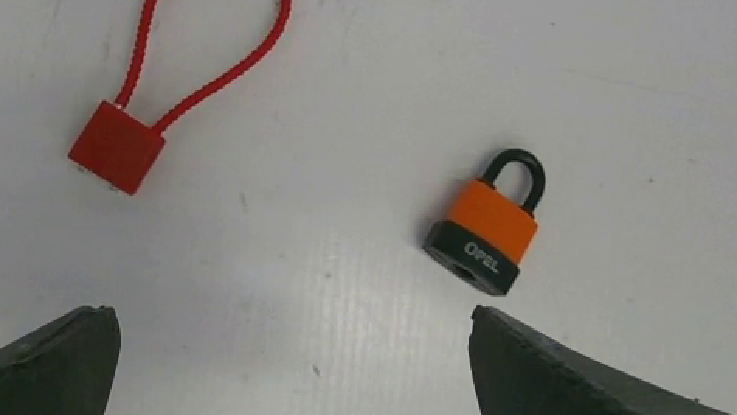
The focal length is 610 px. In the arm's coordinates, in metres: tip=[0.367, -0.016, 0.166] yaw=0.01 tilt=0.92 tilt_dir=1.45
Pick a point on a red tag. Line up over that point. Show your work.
Red tag: pixel (118, 146)
Going straight down, the gripper lands at: (242, 291)
Gap right in the picture ≈ -0.057 m
Gap up in the picture ≈ 0.065 m
Picture right, in the arm's axes = (cos(yaw), sin(yaw)) = (cos(0.01), sin(0.01)) = (1.000, 0.010)
Picture up, in the arm's axes = (-sin(yaw), cos(yaw)) = (-0.010, 1.000)
Move = gap right × picture right + gap up × picture up = -0.057 × (1.000, 0.010) + 0.065 × (-0.010, 1.000) = (-0.058, 0.064) m
Goal = tip + move = (0.367, -0.016) + (-0.058, 0.064) = (0.309, 0.048) m
Distance to move = √((-0.058)² + 0.064²) = 0.086 m
Lined up before the move (within 0.02 m)? 0.086 ≥ 0.02, so no
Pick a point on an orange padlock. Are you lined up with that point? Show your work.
Orange padlock: pixel (483, 238)
Going straight down, the gripper lands at: (242, 291)
Gap right in the picture ≈ 0.111 m
Gap up in the picture ≈ 0.026 m
Picture right, in the arm's axes = (cos(yaw), sin(yaw)) = (cos(0.01), sin(0.01)) = (1.000, 0.010)
Picture up, in the arm's axes = (-sin(yaw), cos(yaw)) = (-0.010, 1.000)
Move = gap right × picture right + gap up × picture up = 0.111 × (1.000, 0.010) + 0.026 × (-0.010, 1.000) = (0.111, 0.027) m
Goal = tip + move = (0.367, -0.016) + (0.111, 0.027) = (0.478, 0.011) m
Distance to move = √(0.111² + 0.027²) = 0.114 m
Lined up (within 0.02 m)? 0.114 ≥ 0.02, so no
